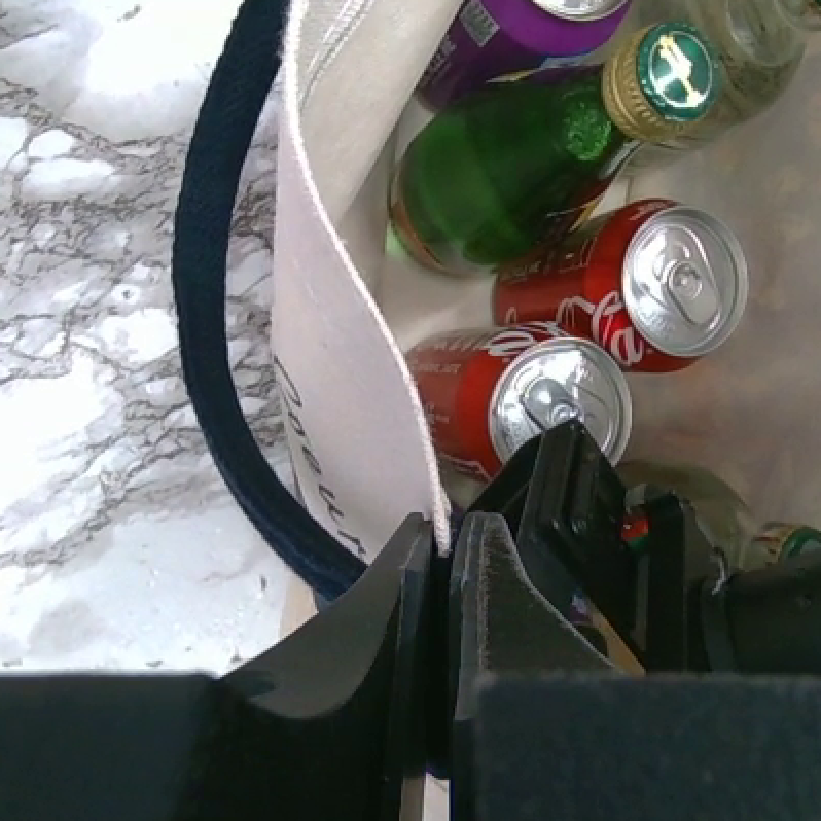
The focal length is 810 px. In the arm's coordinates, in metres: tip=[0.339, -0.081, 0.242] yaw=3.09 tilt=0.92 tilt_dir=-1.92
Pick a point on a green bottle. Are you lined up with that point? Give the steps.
Green bottle: pixel (505, 173)
Spot straight below the gripper: (289, 468)
Offset right in the picture: about 0.054 m
Offset up in the picture: about 0.102 m
Picture right, in the arm's axes = (cos(yaw), sin(yaw)) = (cos(3.09), sin(3.09)) = (-0.999, 0.052)
Picture up, in the arm's axes = (-sin(yaw), cos(yaw)) = (-0.052, -0.999)
Move = offset right * picture right + offset up * picture up = 0.054 * (-0.999, 0.052) + 0.102 * (-0.052, -0.999) = (-0.059, -0.099) m
New position = tip + move = (0.339, -0.081) + (-0.059, -0.099) = (0.280, -0.180) m
Length of the move = sqrt((-0.059)^2 + (-0.099)^2) = 0.115 m
Lined up (within 0.02 m)? 0.115 >= 0.02, so no
